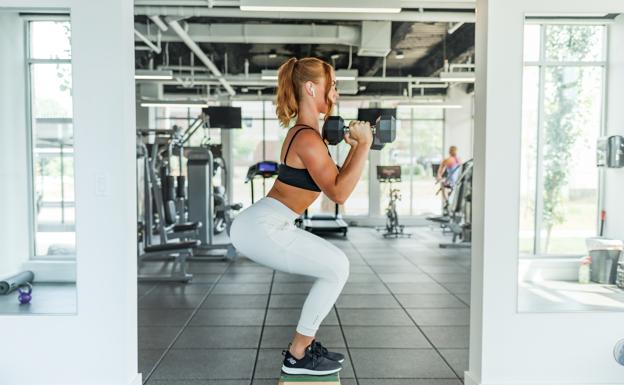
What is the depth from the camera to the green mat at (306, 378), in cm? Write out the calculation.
Edges: (279, 379), (340, 379)
Real size parallel to the image plane ≈ 28.4 cm
Size in pixels = 340 − 279 = 61 px
Focal length ≈ 560 px
Depth = focal length × real size / size in pixels = 560 × 28.4 / 61 = 260.7 cm
